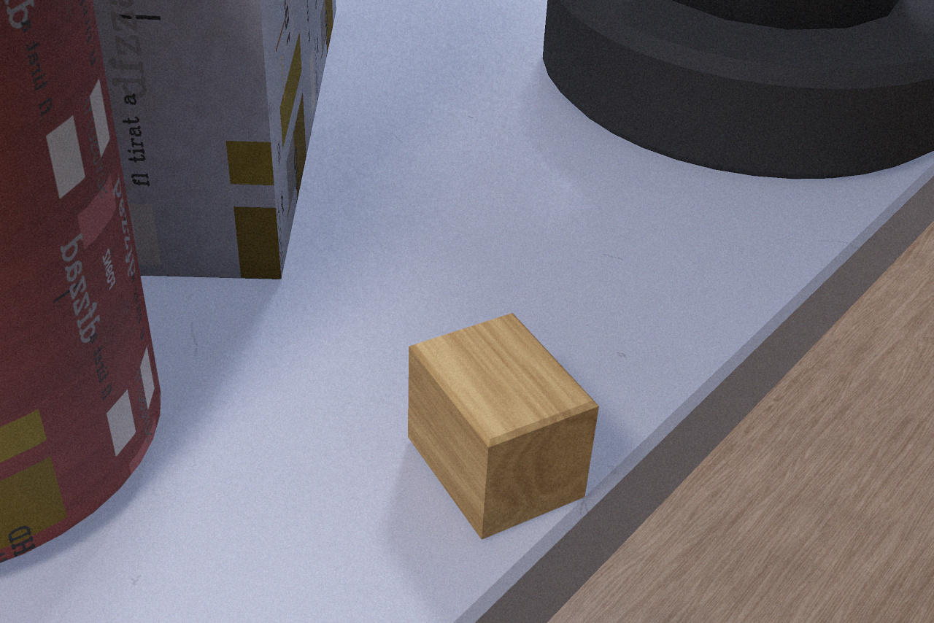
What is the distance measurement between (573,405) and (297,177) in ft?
0.421

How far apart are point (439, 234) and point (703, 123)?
0.084 m

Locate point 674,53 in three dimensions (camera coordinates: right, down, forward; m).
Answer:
(0.058, -0.072, 0.311)

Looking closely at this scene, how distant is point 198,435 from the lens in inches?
9.18

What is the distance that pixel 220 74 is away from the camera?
241 millimetres

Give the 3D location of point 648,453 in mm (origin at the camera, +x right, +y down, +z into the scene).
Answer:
(39, 30, 237)

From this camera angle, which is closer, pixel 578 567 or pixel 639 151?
pixel 578 567

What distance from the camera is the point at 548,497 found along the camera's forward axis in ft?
0.710

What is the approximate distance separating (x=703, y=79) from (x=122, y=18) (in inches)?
6.18

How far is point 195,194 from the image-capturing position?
0.260 meters

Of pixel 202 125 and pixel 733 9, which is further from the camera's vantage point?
pixel 733 9

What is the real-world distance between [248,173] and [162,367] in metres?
0.048

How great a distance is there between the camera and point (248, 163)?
255mm

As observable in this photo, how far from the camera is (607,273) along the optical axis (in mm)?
285

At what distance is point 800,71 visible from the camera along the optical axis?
0.995 feet

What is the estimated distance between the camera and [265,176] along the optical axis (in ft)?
0.844

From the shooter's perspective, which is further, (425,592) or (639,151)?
(639,151)
